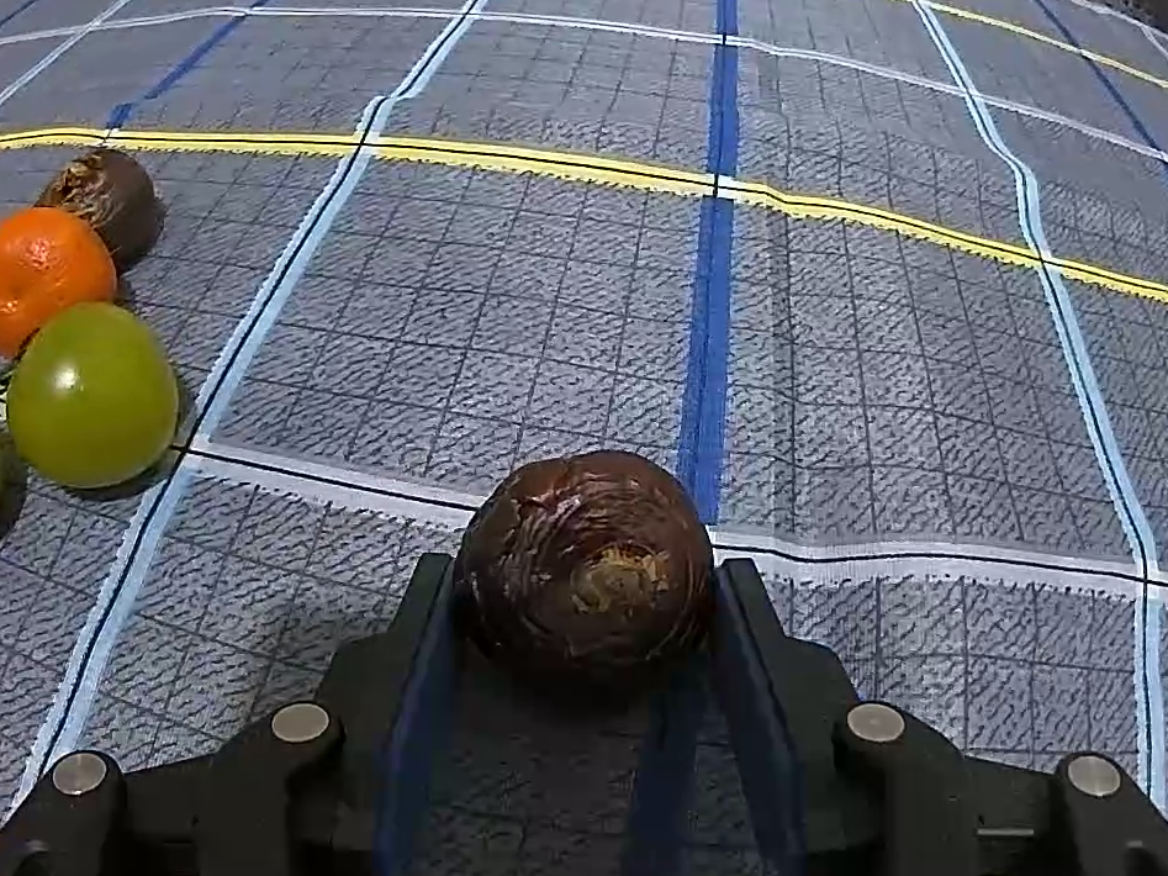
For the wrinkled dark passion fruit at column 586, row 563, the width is 4 centimeters.
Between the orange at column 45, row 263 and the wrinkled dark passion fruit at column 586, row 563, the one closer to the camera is the wrinkled dark passion fruit.
